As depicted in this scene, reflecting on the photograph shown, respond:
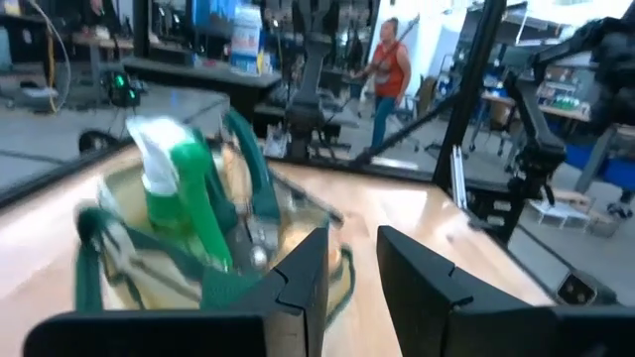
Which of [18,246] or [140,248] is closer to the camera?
[140,248]

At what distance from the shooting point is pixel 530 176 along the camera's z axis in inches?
31.89

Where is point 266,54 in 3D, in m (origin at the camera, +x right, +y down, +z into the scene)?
(-0.197, -0.470, 1.177)

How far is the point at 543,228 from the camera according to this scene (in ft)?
9.64

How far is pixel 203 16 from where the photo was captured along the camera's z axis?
970mm

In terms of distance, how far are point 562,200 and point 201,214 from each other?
3.96 meters

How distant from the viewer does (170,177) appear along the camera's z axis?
0.537 ft

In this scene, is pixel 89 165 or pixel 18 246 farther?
pixel 89 165

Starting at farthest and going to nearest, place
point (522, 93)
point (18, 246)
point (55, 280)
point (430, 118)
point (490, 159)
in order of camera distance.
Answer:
point (490, 159), point (522, 93), point (430, 118), point (18, 246), point (55, 280)

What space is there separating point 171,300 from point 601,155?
4396 millimetres

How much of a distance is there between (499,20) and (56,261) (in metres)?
0.84

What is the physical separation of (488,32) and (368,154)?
1.181 ft

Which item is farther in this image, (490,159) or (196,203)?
(490,159)

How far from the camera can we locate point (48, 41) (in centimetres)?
373.2

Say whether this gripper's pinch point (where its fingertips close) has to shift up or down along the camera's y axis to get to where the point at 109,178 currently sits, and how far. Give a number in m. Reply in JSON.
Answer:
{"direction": "up", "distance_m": 0.022}

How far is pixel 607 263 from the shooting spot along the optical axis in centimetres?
248.6

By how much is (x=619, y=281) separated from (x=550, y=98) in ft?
9.12

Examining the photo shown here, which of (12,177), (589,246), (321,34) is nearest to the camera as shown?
(321,34)

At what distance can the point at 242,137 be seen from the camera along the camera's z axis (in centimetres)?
24.5

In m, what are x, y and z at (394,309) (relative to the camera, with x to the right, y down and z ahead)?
(0.021, 0.036, 0.089)

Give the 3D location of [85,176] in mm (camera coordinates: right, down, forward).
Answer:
(-388, -10, 527)

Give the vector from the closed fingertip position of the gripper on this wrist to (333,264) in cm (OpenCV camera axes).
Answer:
(-0.2, 3.0, 8.3)

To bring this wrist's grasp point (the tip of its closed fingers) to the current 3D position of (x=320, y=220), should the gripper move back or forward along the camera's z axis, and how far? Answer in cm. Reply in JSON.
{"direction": "forward", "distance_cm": 10.5}

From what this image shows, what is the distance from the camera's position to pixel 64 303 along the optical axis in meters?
0.29

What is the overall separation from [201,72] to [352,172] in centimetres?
61.1

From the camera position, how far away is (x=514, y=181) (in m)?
0.84

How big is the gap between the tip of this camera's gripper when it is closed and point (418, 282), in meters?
0.04
